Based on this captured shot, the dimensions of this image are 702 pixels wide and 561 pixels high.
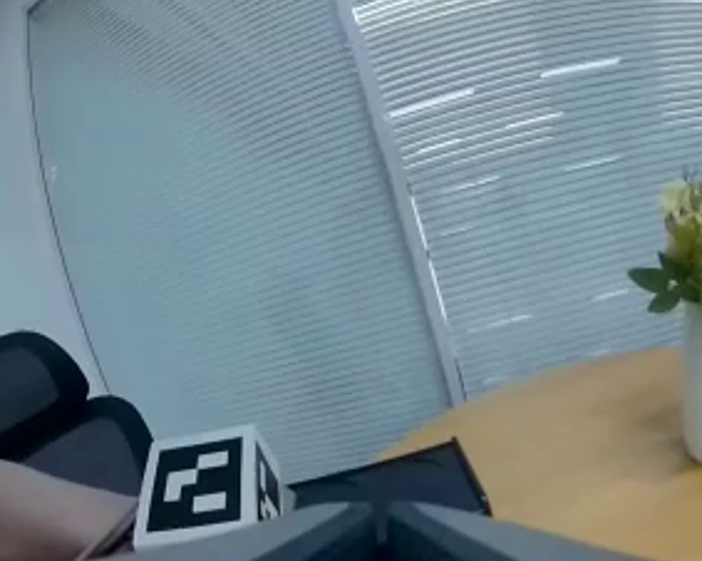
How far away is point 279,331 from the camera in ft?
3.128

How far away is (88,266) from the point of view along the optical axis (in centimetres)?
106.6

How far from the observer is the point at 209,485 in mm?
174

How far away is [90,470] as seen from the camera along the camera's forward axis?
523 millimetres

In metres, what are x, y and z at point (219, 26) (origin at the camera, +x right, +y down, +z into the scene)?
(-0.352, -0.680, 0.895)

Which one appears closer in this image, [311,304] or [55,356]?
[55,356]

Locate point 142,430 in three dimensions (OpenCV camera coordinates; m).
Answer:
(-0.398, 0.274, 0.627)

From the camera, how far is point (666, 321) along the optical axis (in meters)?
0.733

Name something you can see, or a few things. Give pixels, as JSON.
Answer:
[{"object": "black office chair", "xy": [8, 395]}]

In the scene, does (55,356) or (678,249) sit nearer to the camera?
(678,249)

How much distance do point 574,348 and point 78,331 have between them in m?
1.461

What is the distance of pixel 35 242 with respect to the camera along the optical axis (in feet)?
3.468

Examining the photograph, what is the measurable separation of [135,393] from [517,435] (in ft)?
3.655

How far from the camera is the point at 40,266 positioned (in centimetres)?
105.2

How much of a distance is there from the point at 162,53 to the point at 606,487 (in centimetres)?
135.3

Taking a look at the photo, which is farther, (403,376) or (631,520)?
(403,376)

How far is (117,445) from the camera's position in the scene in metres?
0.580

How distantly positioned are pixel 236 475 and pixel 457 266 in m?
0.740
